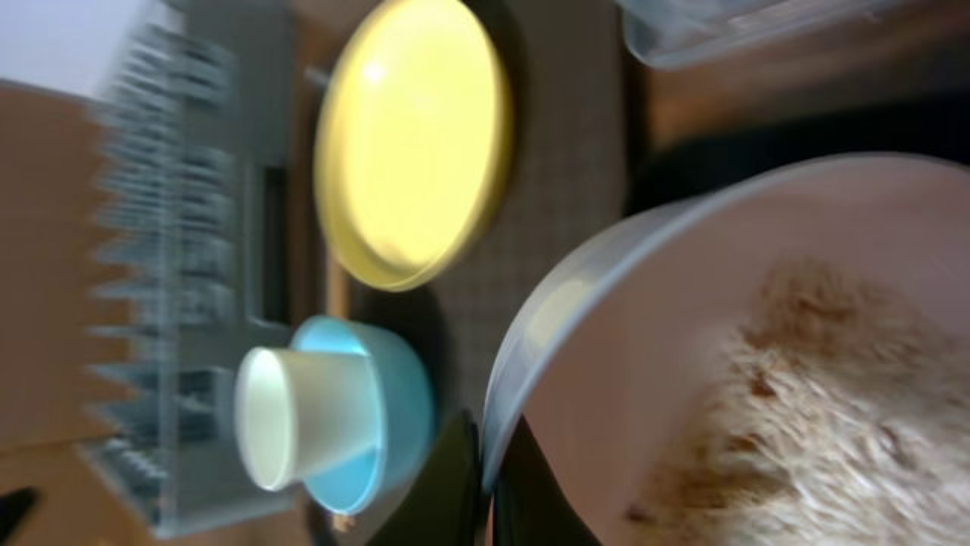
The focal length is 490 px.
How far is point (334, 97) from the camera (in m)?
0.363
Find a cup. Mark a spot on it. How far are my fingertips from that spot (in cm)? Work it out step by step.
Where the fingertips would meet: pixel (479, 451), depth ≈ 9.5 cm
Cup: pixel (308, 417), depth ≈ 25.7 cm
Ahead = object depth − fingertip depth = 25.7 − 9.5 = 16.2 cm
Right of the fingertips ≈ -9.0 cm
Down from the fingertips ≈ 4.2 cm
Straight-line distance = √(ahead² + right² + down²) = √(16.2² + (-9.0)² + 4.2²) = 19.0 cm
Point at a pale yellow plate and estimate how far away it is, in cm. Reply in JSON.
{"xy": [416, 116], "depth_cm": 31.3}
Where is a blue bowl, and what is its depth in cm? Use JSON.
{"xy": [344, 487], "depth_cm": 29.7}
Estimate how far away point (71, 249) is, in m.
0.838
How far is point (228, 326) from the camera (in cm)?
41.7
